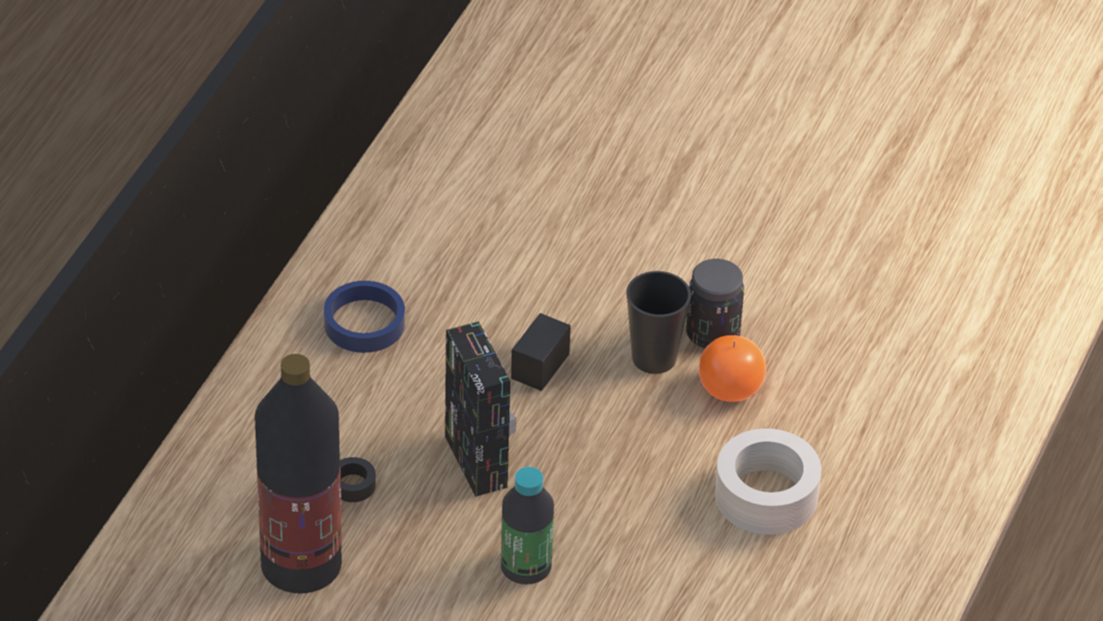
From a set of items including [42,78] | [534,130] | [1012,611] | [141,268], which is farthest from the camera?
[42,78]

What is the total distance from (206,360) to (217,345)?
31 millimetres

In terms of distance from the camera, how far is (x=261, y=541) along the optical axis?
13.483ft

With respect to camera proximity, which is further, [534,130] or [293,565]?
[534,130]

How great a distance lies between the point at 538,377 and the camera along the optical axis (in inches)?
170.60

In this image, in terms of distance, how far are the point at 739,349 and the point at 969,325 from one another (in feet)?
1.002

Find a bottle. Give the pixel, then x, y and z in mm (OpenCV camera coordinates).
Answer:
(527, 529), at (-26, 233, 4081)

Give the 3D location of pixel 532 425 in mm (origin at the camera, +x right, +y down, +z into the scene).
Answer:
(-22, 129, 4311)

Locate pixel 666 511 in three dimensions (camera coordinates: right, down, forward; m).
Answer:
(0.127, 0.222, 4.225)

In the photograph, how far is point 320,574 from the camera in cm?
411.6

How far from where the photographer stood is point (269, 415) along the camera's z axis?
396.5cm

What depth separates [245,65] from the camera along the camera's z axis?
447.3 cm

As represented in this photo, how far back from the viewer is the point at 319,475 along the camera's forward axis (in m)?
4.005

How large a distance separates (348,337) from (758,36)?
74.2cm

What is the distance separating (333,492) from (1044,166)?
1.076 meters

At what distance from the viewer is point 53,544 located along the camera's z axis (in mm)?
4372

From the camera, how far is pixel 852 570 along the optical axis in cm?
417.2

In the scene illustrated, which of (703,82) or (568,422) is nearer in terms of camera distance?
(568,422)
